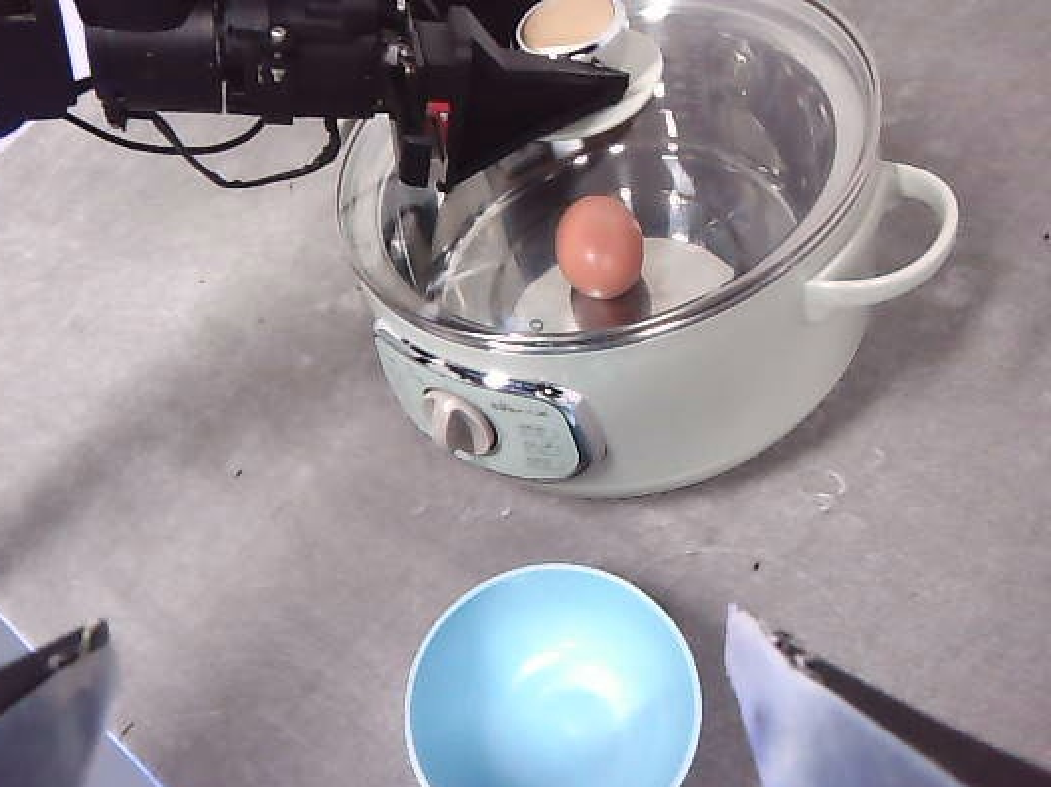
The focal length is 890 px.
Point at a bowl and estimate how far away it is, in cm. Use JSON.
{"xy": [556, 708], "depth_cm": 40.1}
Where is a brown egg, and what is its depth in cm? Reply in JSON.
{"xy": [601, 246], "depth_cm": 43.4}
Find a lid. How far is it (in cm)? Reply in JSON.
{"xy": [732, 141], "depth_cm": 45.2}
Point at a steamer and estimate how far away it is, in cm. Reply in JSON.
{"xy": [657, 427], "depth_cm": 38.1}
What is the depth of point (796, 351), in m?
0.371
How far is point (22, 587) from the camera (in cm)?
54.7
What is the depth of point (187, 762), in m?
0.454
